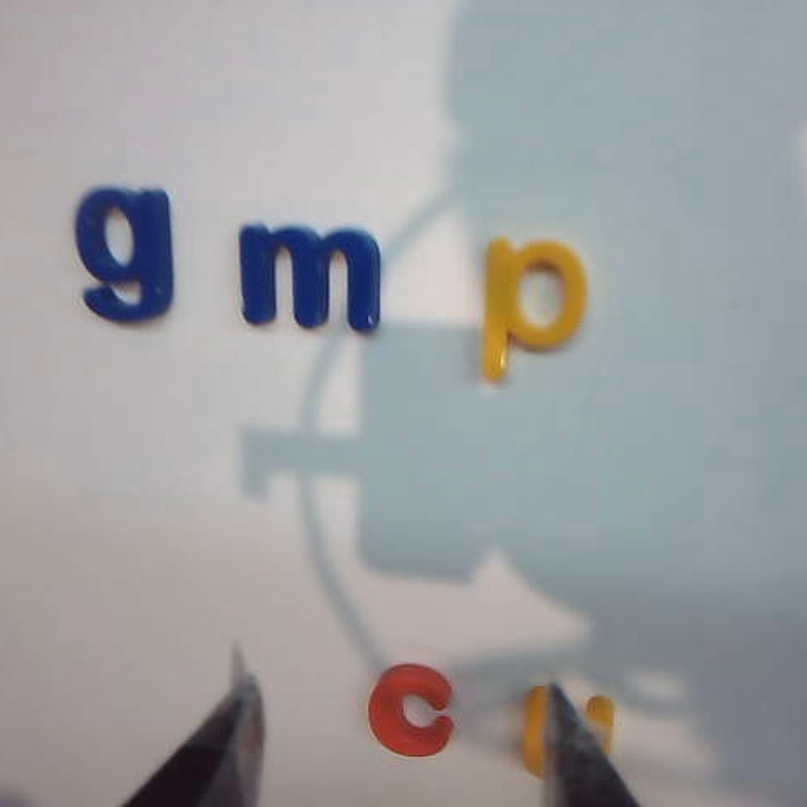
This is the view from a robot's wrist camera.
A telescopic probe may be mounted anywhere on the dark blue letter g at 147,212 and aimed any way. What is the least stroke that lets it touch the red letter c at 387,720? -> 11 centimetres
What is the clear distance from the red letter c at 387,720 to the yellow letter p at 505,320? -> 8 centimetres
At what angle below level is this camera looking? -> 69°
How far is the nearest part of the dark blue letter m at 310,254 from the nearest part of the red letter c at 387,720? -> 9 centimetres
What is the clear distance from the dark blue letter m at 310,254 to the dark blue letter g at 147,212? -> 2 centimetres
